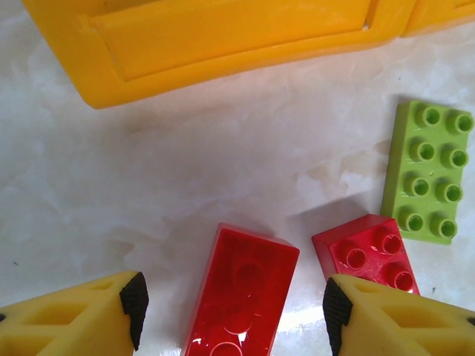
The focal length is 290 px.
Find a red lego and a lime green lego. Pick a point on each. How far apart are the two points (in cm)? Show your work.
Red lego: at (251, 265), depth ≈ 11.7 cm
Lime green lego: at (427, 156), depth ≈ 13.3 cm
Gap across the image ≈ 9.4 cm
Depth gap = 13.3 − 11.7 = 1.6 cm
Distance = √(gap across the image² + depth gap²) = √(9.4² + 1.6²) = 9.5 cm
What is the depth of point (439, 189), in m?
0.13
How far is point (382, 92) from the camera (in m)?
0.14
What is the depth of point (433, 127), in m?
0.13
